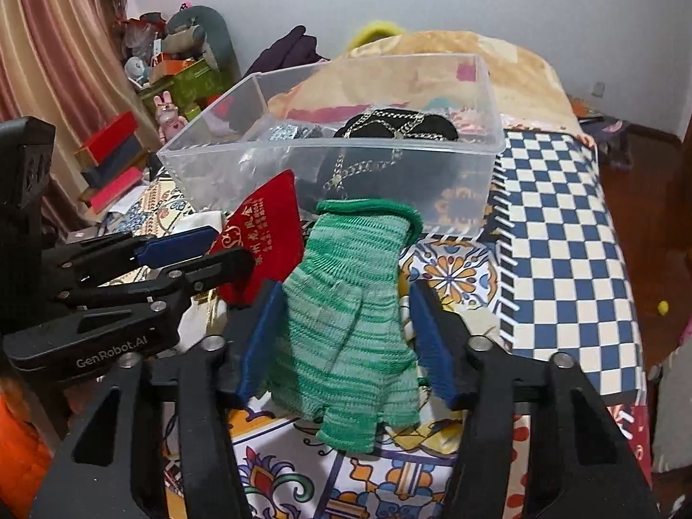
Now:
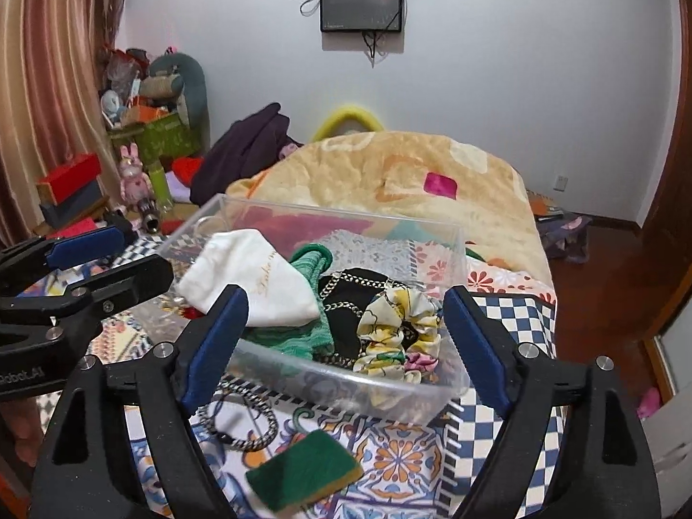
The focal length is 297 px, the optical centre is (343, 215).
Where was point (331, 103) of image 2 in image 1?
[357, 23]
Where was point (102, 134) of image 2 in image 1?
[132, 97]
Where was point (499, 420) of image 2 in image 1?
[554, 239]
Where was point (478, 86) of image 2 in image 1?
out of view
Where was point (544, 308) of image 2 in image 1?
[583, 148]
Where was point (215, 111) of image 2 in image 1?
[241, 51]
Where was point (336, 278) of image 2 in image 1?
[368, 115]
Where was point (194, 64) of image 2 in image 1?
[212, 12]
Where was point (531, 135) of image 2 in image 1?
[562, 39]
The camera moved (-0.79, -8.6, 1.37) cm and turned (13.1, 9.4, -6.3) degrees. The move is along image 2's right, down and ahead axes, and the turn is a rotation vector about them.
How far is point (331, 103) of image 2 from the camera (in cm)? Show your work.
Same point in image 1: (357, 23)
Lens distortion: too large to triangulate
Depth ~ 150.9 cm
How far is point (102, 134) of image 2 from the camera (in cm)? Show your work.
Same point in image 1: (132, 97)
Lens distortion: too large to triangulate
Depth ~ 127.3 cm
